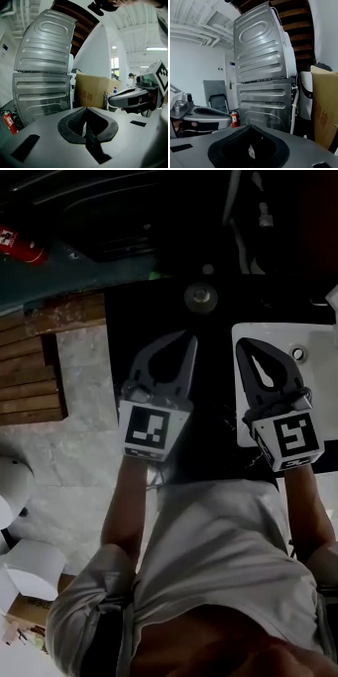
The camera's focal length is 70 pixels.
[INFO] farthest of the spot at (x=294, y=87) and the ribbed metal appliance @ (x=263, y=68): The ribbed metal appliance @ (x=263, y=68).
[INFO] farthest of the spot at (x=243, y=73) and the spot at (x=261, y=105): The spot at (x=243, y=73).
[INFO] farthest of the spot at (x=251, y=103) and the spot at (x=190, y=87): The spot at (x=190, y=87).
